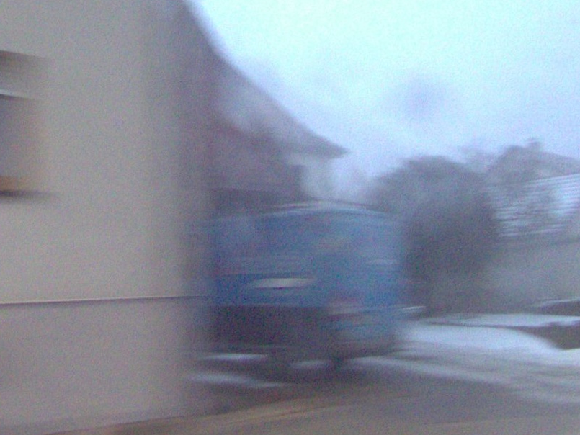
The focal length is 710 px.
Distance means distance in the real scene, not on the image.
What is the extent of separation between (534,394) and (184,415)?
4.86 m

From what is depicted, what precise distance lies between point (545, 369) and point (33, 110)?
932cm

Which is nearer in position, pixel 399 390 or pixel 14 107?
pixel 14 107

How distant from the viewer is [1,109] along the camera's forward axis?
249 inches

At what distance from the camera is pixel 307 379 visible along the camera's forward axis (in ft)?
33.8

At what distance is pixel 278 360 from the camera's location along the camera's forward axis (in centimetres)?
983

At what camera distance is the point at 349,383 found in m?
10.1

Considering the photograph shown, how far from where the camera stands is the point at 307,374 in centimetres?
1072

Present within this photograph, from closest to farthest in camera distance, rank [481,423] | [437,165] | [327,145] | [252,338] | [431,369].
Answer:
[481,423], [252,338], [431,369], [437,165], [327,145]

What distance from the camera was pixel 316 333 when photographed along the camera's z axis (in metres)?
9.42

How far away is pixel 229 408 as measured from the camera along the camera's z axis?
851cm

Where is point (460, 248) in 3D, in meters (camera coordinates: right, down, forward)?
(4.25, 0.80, 19.09)

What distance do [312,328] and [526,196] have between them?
9128 millimetres

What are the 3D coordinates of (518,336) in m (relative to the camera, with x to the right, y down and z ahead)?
(4.72, 2.44, 15.80)

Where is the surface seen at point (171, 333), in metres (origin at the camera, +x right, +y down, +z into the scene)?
(-1.17, 1.09, 6.88)

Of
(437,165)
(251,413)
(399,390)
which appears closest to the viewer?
(251,413)

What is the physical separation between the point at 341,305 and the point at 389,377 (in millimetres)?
1723

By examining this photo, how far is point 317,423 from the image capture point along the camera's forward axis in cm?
706

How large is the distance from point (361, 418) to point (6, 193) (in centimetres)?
408

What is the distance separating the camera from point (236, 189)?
17.8 metres

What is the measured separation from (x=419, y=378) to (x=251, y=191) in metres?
9.04

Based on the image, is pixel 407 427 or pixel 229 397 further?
pixel 229 397

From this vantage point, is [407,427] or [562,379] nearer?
[407,427]
